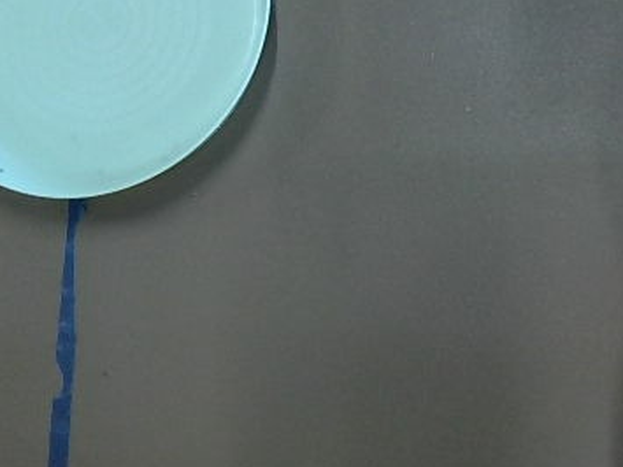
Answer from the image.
Estimate how far the spot at (272,11) lies from the spot at (564,453) in the physical scene.

9.8 inches.

Depth of the spot at (401,4) from the viewer?

15.3 inches.

What's the range from the camera to the spot at (30,78)?

16.8 inches.

Say the depth of the spot at (83,102).

16.5 inches.

Judge whether the spot at (272,11) lies more than 31 inches away from the camera.

No.

the depth at the spot at (376,230)?

14.8 inches.

Is the gap between the camera and the spot at (564,453) smaller than 7.2 inches?

No.

What's the camera depth reading for the spot at (139,457)?

15.3 inches.

